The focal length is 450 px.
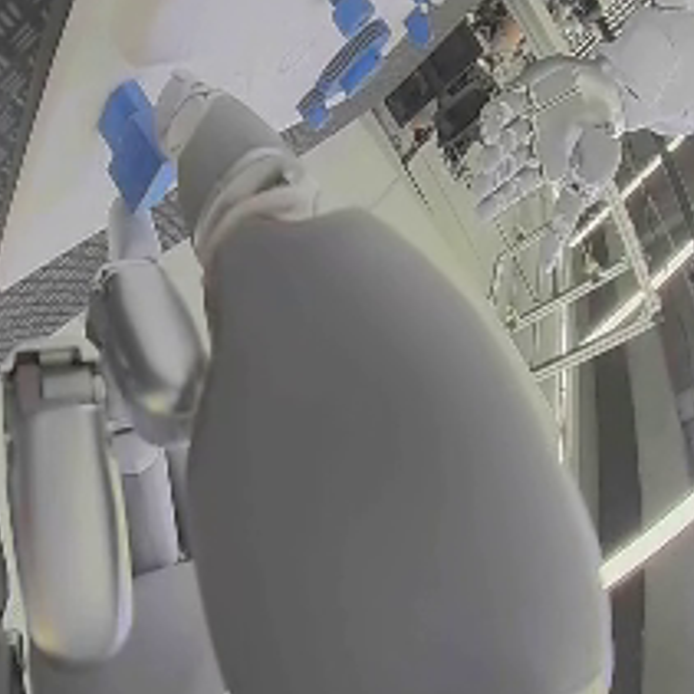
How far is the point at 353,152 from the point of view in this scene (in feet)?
4.344

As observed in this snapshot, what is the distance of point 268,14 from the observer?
0.377ft

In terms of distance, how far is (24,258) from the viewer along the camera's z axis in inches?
5.20

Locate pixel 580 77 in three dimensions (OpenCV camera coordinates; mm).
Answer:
(221, -187, 354)

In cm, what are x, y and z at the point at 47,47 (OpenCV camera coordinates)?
(-6.3, -5.2, 7.2)

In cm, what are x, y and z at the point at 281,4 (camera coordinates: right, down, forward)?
(-1.7, -8.0, 11.4)

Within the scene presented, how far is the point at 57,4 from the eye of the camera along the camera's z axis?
65 mm

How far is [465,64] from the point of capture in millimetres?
1730

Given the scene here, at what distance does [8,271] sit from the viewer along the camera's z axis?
0.424 ft

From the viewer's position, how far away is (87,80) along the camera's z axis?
0.085 meters

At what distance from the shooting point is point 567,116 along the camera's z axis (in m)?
0.366

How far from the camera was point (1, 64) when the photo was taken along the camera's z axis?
0.064 metres
